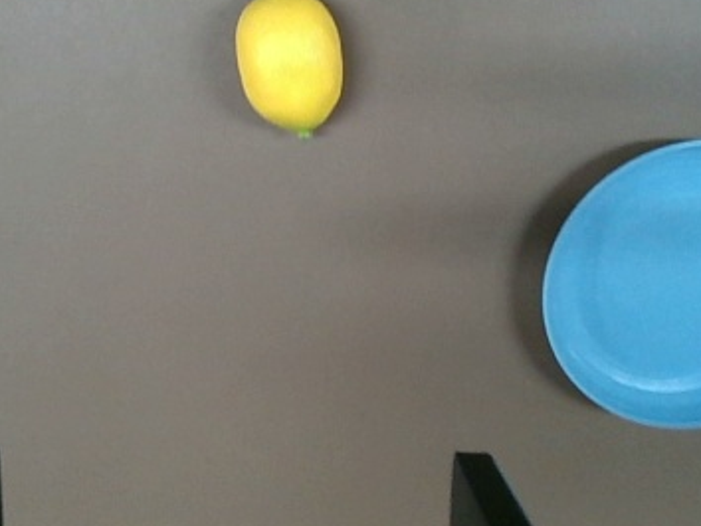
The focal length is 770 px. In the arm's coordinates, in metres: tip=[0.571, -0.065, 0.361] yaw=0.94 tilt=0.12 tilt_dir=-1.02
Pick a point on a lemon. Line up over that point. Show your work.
Lemon: at (284, 34)
Where the gripper would land: (285, 184)
Gap right in the picture: about 0.002 m
Gap up in the picture: about 0.098 m
Picture right, in the arm's axes = (cos(yaw), sin(yaw)) = (cos(0.94), sin(0.94)) = (0.590, 0.808)
Picture up, in the arm's axes = (-sin(yaw), cos(yaw)) = (-0.808, 0.590)
Move = gap right * picture right + gap up * picture up = 0.002 * (0.590, 0.808) + 0.098 * (-0.808, 0.590) = (-0.078, 0.059) m
New position = tip + move = (0.571, -0.065) + (-0.078, 0.059) = (0.493, -0.006) m
Length of the move = sqrt((-0.078)^2 + 0.059^2) = 0.098 m
Lined up before the move (within 0.02 m)? 0.098 >= 0.02, so no
